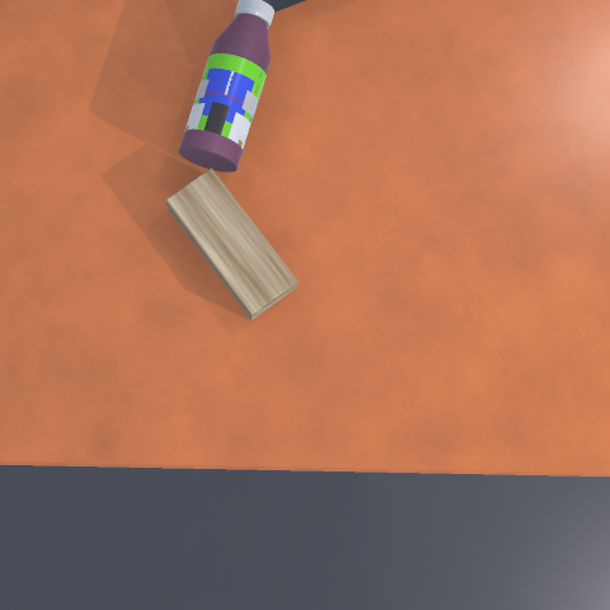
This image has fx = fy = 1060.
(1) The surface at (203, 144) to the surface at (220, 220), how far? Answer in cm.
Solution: approximately 5.9 cm
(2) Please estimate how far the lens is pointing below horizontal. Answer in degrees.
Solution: approximately 80°
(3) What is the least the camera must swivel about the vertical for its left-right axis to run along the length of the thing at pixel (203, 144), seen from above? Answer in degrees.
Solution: approximately 74°
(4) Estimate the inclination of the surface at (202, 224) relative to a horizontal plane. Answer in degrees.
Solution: approximately 0°
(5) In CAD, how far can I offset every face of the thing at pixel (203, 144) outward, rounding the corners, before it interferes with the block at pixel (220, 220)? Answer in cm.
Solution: approximately 0.6 cm
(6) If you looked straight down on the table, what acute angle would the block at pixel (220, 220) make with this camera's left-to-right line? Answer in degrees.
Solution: approximately 53°
